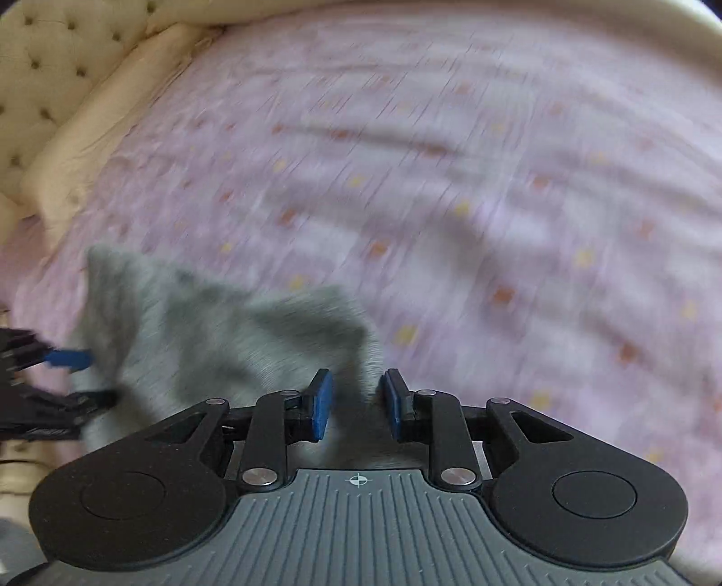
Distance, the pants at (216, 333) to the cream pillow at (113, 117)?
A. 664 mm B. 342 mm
A.

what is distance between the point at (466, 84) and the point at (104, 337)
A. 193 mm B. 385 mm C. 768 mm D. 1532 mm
B.

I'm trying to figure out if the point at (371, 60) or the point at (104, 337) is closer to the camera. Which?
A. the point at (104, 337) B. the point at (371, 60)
A.

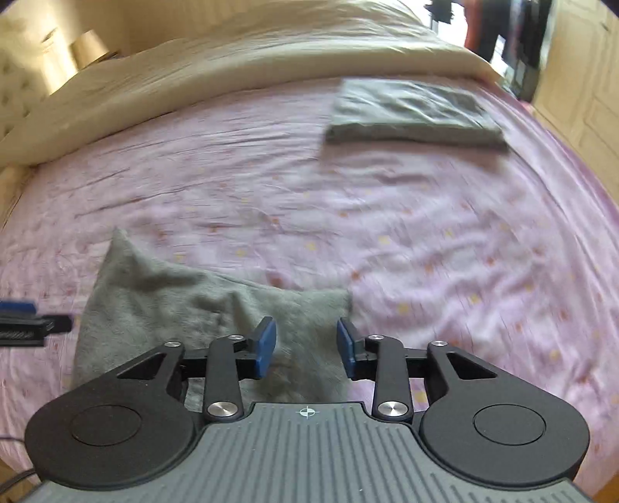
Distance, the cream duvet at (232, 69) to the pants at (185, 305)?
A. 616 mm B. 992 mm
A.

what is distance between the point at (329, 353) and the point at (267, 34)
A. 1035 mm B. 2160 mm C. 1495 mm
A.

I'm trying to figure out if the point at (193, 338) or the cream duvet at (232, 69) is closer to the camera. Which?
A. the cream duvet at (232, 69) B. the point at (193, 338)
B.

